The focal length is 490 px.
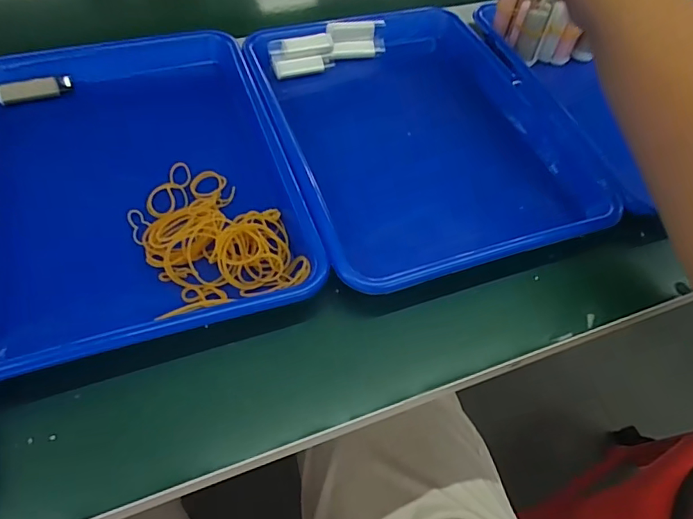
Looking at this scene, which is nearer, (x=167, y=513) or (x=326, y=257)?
(x=326, y=257)

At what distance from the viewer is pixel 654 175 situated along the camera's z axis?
13.54 inches

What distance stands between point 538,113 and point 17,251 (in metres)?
0.454

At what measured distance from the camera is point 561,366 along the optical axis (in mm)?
1157

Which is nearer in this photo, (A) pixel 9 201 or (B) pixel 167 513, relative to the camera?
(A) pixel 9 201

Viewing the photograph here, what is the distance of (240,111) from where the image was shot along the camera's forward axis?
0.474 meters

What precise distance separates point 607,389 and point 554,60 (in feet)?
2.838

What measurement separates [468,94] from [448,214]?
0.145m

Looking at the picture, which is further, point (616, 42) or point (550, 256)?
point (550, 256)

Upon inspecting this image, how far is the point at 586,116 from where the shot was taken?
0.443m

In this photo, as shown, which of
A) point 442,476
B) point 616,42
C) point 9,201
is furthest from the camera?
point 442,476

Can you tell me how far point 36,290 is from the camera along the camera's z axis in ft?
1.151

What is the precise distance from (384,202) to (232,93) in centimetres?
19.4

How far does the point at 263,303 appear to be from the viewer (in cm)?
34.2

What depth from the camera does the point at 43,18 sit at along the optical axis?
1267 mm

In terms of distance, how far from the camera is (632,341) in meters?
1.100

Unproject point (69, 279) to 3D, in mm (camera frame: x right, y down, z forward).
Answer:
(-209, 15, 368)

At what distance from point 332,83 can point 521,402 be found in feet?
3.092

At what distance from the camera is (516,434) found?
45.25 inches

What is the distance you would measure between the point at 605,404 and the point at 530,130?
0.908 metres

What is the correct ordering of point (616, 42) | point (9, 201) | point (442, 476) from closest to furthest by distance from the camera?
point (616, 42)
point (9, 201)
point (442, 476)

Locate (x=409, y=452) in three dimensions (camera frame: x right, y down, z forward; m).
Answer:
(0.061, 0.186, 0.472)

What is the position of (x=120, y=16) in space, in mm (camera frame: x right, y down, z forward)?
(-645, -694, 1394)
